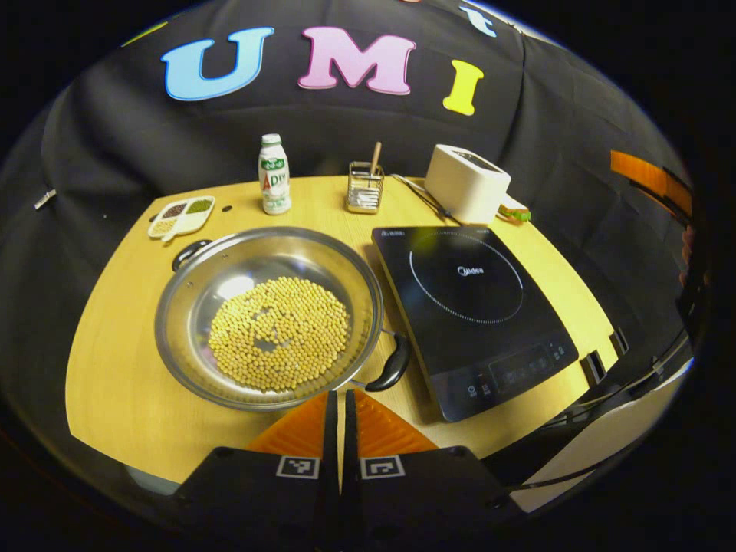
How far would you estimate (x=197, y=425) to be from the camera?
183 millimetres

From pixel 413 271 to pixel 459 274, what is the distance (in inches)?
2.90

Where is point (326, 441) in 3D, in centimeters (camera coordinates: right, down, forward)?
(-1.5, 7.9, 8.1)

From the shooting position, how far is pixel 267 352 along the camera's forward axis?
27.0 centimetres

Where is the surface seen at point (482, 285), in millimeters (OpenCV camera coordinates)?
(175, 16, 344)

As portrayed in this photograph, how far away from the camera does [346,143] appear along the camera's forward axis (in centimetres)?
68.6

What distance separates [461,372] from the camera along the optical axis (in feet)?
0.800

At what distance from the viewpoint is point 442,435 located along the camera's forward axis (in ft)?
0.738

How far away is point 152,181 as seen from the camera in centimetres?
48.9

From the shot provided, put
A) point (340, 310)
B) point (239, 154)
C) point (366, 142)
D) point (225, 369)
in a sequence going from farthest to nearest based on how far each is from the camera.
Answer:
point (366, 142), point (239, 154), point (340, 310), point (225, 369)

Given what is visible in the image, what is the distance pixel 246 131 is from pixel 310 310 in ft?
2.124

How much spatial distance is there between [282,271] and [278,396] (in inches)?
8.16

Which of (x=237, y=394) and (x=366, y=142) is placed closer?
(x=237, y=394)

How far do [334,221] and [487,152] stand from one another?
0.827 metres

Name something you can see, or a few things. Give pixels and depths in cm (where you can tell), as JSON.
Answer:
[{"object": "induction cooktop", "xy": [476, 307], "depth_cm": 31.4}, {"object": "counter", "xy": [116, 368]}, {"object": "pot", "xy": [267, 316], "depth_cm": 30.7}]

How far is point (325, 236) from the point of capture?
1.110 ft

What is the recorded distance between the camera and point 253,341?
27.8cm

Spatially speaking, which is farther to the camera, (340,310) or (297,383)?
(340,310)
